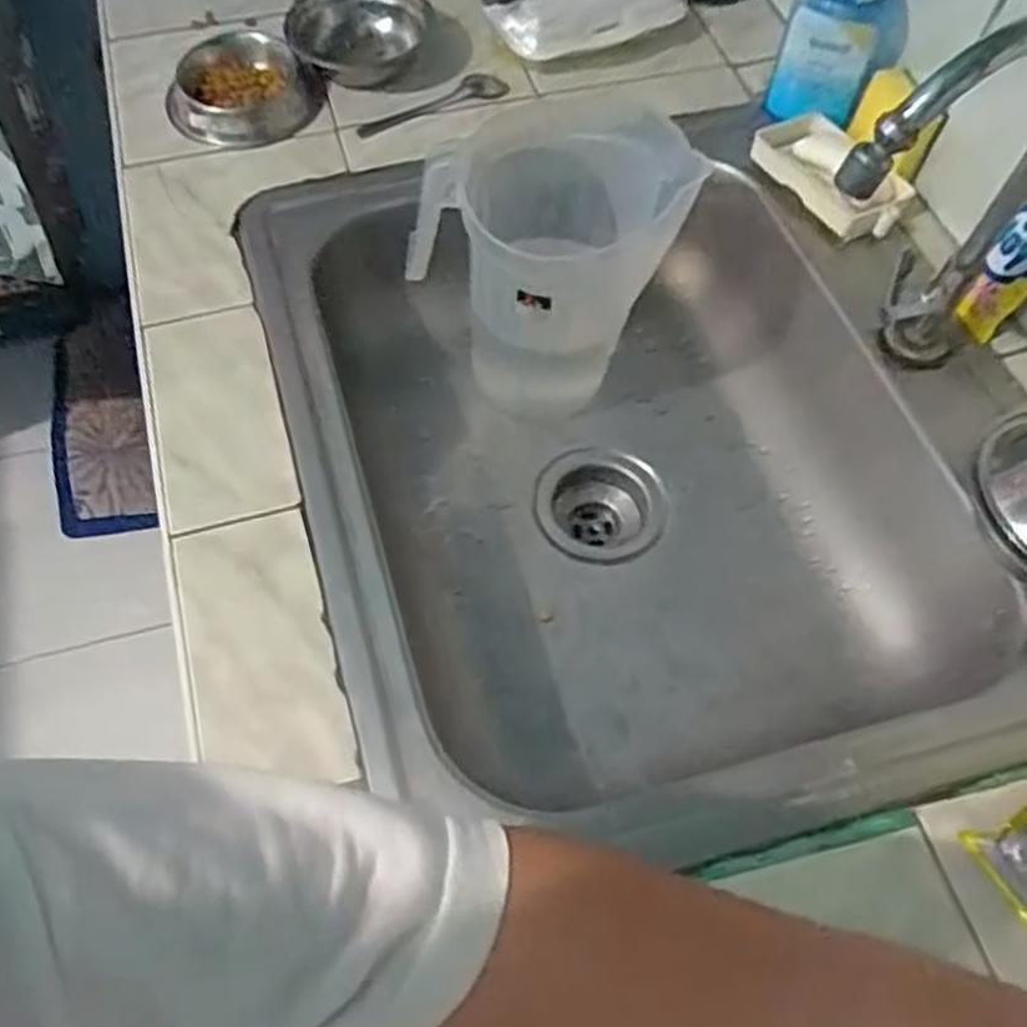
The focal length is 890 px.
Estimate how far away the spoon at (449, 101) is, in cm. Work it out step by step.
Edges: (356, 129), (508, 84)
Real size across the line of sight ≈ 14.7 cm
Size in the image = √((508 - 356)² + (129 - 84)²) = 159 px
Depth = focal length · real size / size in the image = 890 · 14.7 / 159 = 82.3 cm
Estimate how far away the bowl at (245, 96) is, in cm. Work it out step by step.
Edges: (166, 95), (324, 95)
Real size across the line of sight ≈ 14.5 cm
Size in the image = 324 - 166 = 158 px
Depth = focal length · real size / size in the image = 890 · 14.5 / 158 = 81.7 cm
